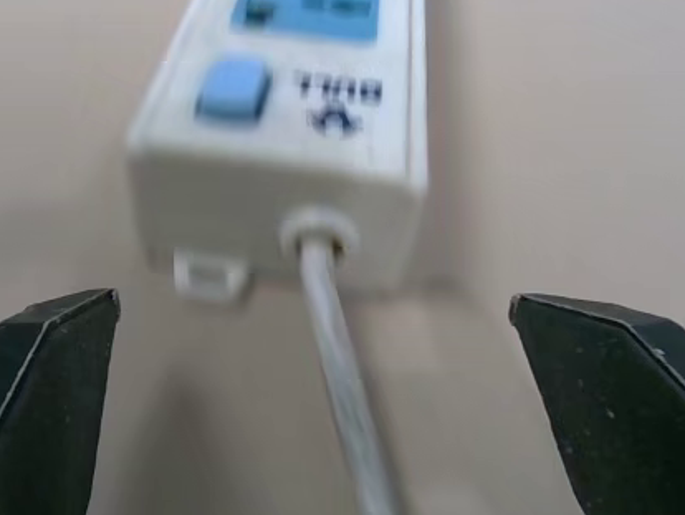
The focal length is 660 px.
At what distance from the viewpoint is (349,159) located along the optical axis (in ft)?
0.418

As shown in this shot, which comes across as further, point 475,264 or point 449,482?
point 475,264

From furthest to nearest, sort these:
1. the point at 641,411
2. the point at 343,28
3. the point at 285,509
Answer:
the point at 343,28 → the point at 285,509 → the point at 641,411

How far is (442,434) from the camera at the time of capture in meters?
0.128

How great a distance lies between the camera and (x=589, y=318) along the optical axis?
8.8 centimetres

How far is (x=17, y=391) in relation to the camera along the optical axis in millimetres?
63

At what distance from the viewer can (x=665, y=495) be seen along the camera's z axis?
7.4 cm

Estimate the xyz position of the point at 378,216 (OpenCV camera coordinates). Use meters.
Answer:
(0.007, -0.008, 0.133)

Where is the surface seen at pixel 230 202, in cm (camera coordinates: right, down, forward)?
(-2.2, -1.1, 12.7)

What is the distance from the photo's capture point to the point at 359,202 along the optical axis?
13.1 cm

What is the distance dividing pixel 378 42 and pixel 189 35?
1.72 inches

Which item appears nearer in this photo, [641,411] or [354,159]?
[641,411]

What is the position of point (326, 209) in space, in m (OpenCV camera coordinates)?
(-0.003, -0.010, 0.130)

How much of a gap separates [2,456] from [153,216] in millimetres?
78

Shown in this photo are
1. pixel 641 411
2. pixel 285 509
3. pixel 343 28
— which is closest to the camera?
pixel 641 411

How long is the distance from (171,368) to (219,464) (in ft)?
0.078

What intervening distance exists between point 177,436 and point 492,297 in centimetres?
8.0

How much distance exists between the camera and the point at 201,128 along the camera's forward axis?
12.1 cm

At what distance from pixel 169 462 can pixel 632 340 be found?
75 mm

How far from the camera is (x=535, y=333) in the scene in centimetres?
10.1

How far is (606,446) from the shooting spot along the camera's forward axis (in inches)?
3.30

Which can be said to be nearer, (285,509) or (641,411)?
(641,411)
